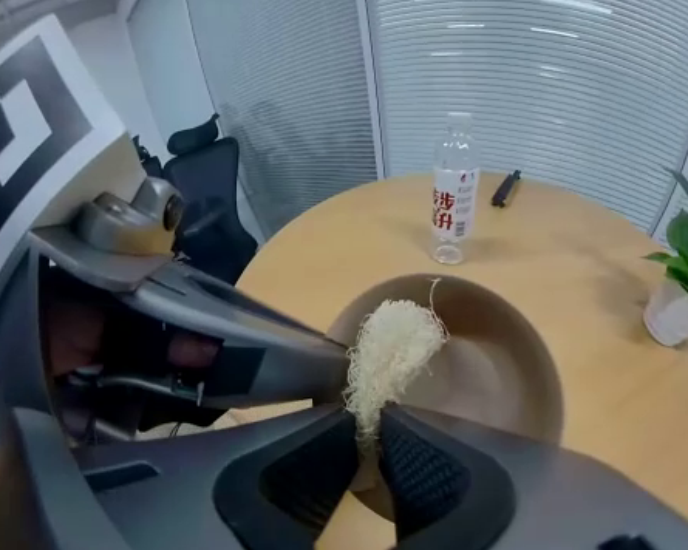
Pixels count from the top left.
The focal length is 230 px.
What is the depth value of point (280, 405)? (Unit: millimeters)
244
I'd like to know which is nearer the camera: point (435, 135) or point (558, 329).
point (558, 329)
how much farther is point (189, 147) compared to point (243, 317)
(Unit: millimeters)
943
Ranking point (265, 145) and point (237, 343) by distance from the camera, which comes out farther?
point (265, 145)
